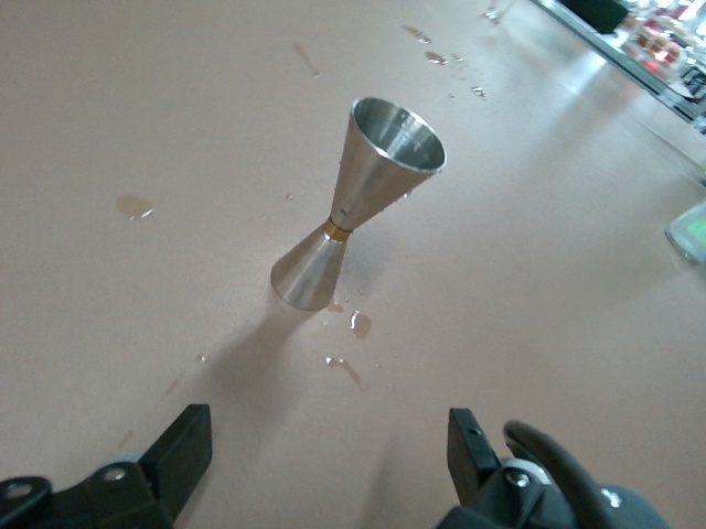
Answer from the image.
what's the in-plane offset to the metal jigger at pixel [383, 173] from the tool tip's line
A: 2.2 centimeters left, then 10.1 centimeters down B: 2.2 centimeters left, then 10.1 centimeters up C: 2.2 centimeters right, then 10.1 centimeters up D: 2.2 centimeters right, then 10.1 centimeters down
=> C
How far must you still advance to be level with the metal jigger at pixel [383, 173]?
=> 2.4 centimeters
